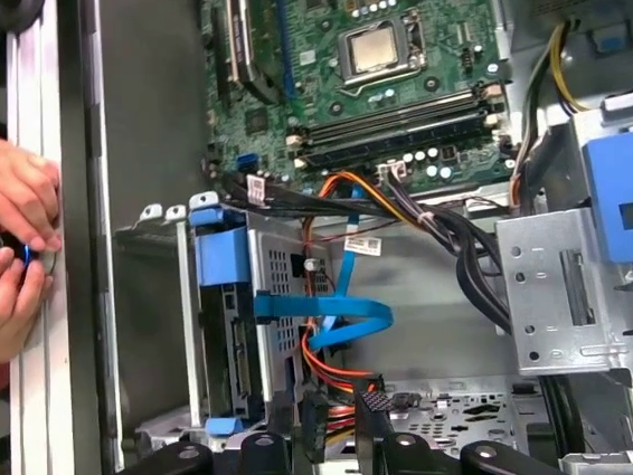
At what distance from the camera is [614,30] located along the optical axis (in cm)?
31.5

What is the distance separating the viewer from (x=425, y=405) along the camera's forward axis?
0.305m

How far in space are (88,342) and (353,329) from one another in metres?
0.142

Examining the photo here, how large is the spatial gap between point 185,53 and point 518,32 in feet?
0.869

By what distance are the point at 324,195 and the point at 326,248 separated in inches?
1.75

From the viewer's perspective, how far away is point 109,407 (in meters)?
0.228

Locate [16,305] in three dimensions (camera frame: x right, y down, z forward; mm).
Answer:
(-308, 70, 437)

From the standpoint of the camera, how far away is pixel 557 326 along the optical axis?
0.171 m

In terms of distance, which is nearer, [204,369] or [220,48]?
[204,369]

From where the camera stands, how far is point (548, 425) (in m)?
0.164

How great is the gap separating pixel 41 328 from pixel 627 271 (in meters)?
0.526

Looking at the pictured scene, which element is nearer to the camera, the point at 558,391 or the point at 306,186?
the point at 558,391

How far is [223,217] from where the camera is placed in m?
0.230

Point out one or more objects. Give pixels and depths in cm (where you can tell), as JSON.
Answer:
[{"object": "disk", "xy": [225, 302], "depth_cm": 22.9}, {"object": "blue flat cable", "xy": [330, 309]}]

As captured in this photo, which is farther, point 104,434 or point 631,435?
point 104,434

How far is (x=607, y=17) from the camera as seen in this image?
0.309 m

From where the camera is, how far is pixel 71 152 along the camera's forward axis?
0.246m

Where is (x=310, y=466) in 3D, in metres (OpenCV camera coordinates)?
(-0.003, 0.100, 0.190)
